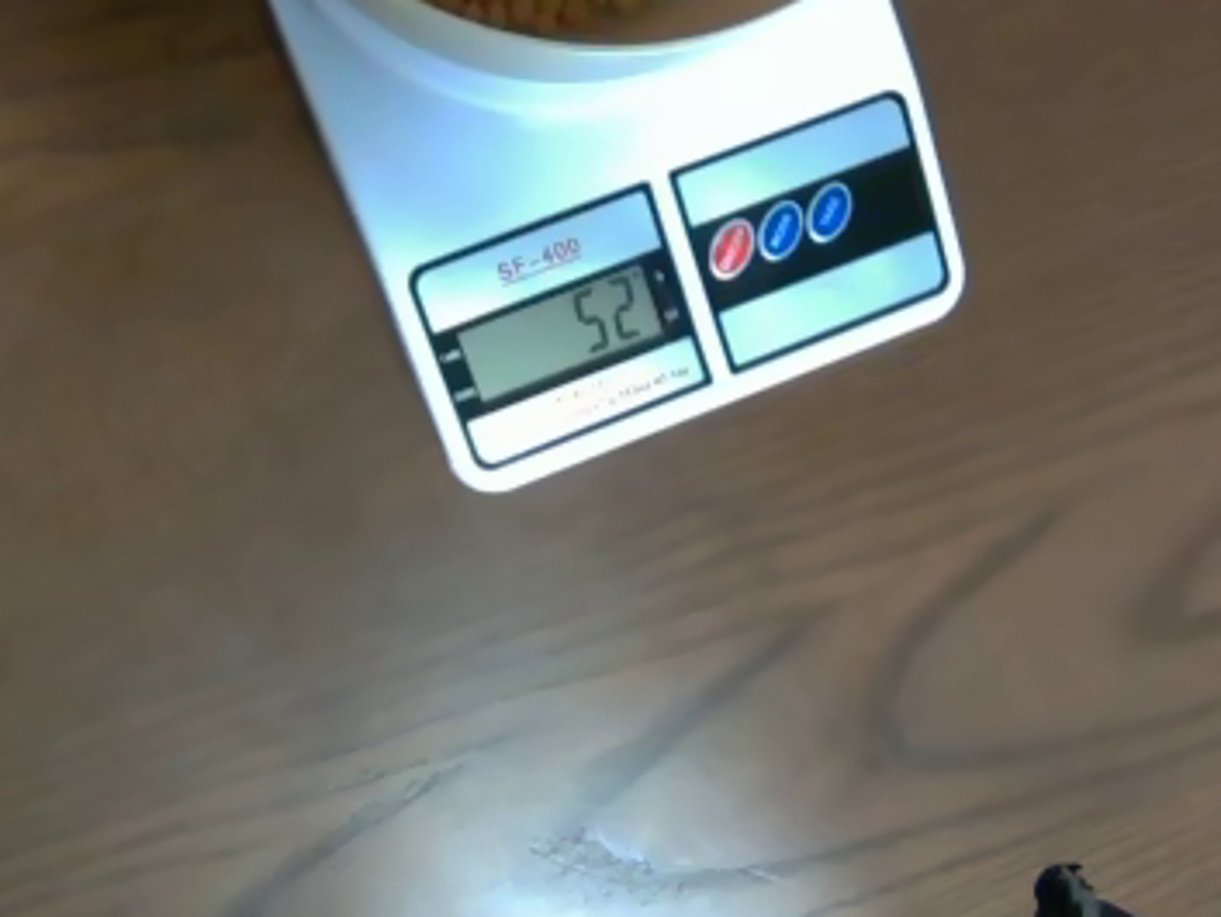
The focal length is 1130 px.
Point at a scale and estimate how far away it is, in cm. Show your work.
Location: (658, 233)
Opposite edges: (362, 222), (894, 14)
Size in pixels = √((894 - 362)² + (222 - 14)²) = 571 px
Physical size ≈ 14.9 cm
Depth = focal length · physical size / size in pixels = 1130 · 14.9 / 571 = 29.5 cm
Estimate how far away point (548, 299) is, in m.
0.290
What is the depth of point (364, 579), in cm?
30.9
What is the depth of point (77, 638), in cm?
30.1
